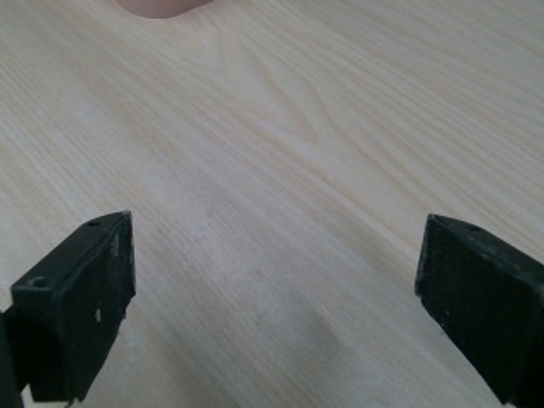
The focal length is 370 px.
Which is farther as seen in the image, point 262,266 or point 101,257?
point 262,266

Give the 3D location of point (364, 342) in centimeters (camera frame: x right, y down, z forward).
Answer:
(3.1, 4.7, 12.7)

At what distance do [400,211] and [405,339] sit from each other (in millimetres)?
51

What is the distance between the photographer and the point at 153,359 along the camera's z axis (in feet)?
0.36

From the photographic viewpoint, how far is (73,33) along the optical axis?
0.17m

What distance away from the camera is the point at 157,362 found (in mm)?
110

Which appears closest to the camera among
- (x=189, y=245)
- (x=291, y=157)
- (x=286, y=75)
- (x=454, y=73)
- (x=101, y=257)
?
(x=101, y=257)

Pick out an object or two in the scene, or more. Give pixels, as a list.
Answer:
- dish [155,9]

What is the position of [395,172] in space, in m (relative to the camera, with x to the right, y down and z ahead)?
(0.053, -0.014, 0.166)

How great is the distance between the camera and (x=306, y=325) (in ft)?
0.41

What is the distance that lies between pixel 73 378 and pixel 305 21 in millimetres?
202

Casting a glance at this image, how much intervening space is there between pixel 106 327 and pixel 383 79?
175mm

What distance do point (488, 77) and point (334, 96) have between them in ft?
0.32

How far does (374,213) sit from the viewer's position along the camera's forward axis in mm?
154

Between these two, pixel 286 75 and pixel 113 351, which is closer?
pixel 113 351

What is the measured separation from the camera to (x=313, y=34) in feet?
0.66

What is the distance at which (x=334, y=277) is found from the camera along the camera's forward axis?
136 millimetres

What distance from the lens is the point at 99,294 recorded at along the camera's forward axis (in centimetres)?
7.2
